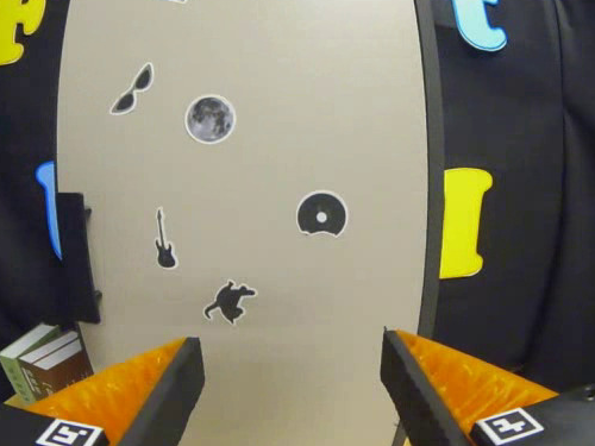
Estimate the depth separation of point (x=547, y=37) relative to point (x=242, y=290). (in meters)
=> Around 0.495 metres
the depth at the dark side handle at (x=76, y=259) (meters)?
=> Around 0.329 metres
Compared with the closed cabinet door at (x=248, y=187), is point (x=483, y=170) closer to the camera? Return a boolean.
=> False
